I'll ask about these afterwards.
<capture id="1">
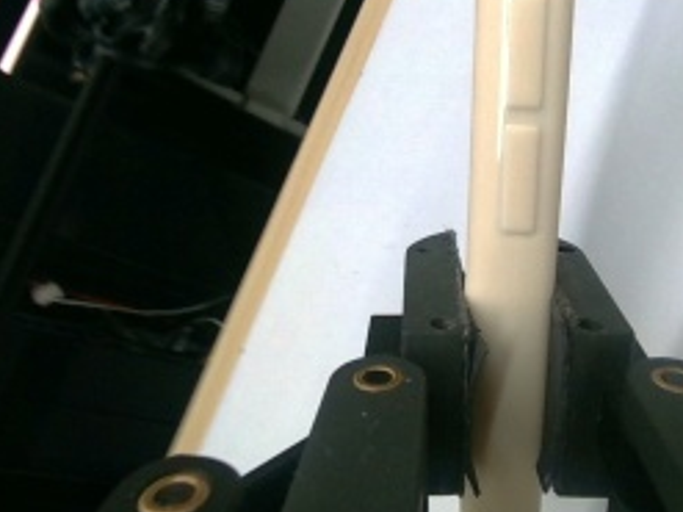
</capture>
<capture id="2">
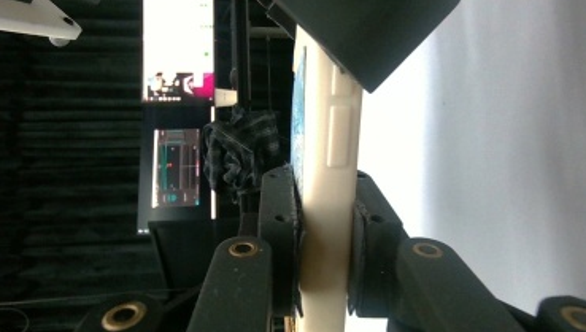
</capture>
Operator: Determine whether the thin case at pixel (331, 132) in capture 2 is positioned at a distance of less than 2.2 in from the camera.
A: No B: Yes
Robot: A
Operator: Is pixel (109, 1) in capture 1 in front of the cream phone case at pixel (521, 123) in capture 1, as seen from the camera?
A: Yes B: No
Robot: B
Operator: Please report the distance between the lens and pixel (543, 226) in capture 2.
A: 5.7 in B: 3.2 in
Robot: A
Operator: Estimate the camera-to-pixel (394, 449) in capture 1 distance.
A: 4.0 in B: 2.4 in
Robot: B
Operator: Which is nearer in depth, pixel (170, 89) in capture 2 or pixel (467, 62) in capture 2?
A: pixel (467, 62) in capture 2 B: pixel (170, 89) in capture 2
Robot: A
